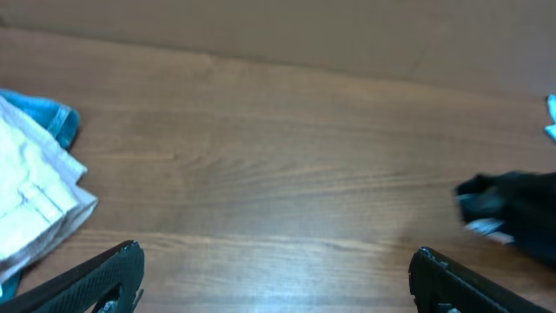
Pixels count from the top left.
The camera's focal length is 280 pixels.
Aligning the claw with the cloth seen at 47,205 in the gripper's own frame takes 22.9 cm to the left and 9.3 cm down.
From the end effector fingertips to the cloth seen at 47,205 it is 29.2 cm.
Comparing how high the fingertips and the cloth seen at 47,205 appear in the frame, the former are lower.
